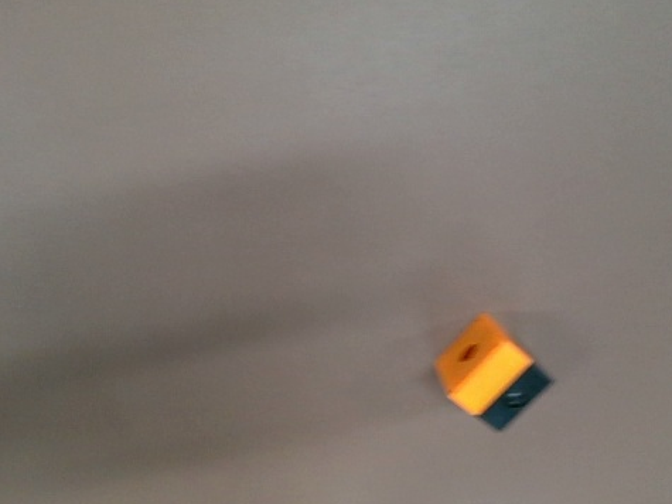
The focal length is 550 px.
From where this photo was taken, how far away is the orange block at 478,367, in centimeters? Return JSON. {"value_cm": 49.3}
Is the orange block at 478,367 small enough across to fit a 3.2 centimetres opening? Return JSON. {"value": false}
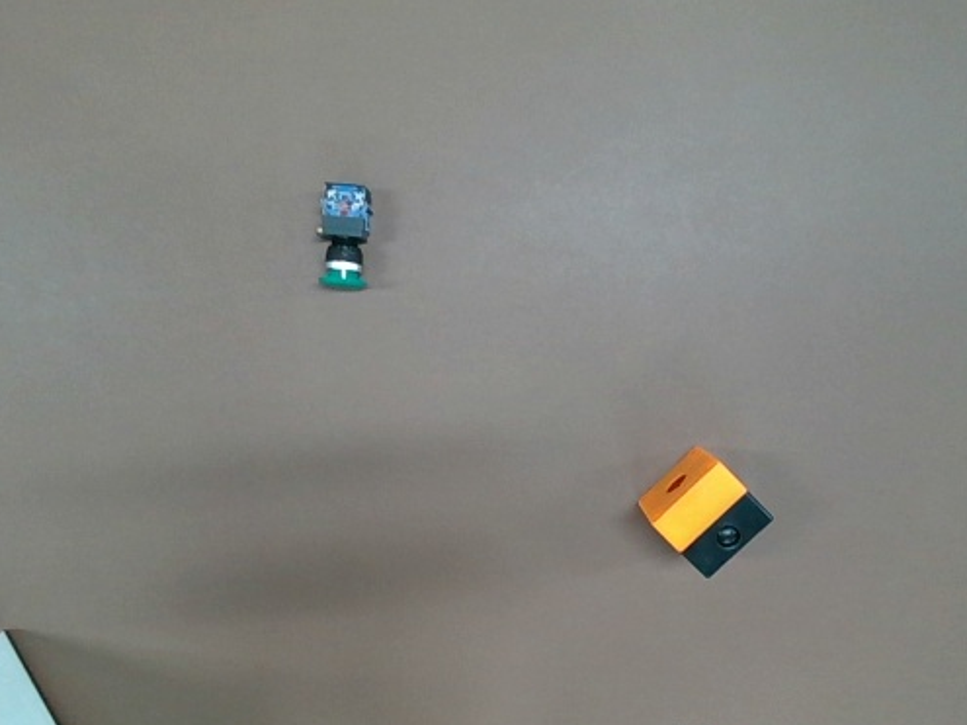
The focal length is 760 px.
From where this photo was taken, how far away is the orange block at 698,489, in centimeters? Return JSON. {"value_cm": 58.7}
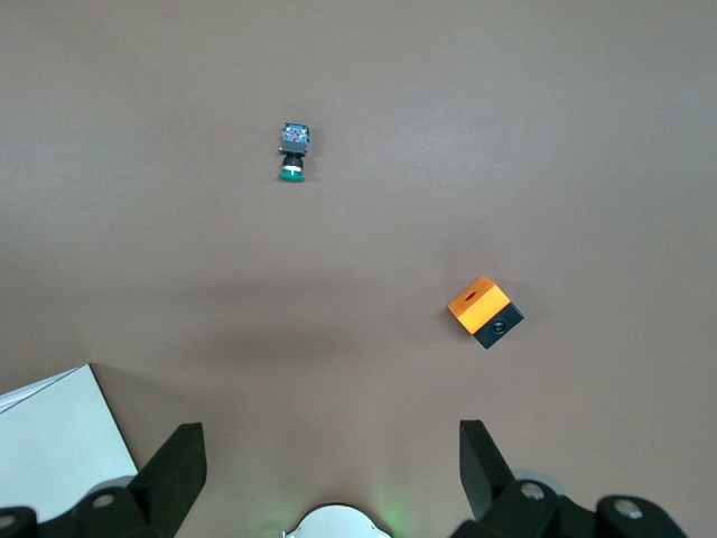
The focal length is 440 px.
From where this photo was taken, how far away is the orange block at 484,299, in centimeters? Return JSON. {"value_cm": 60.7}
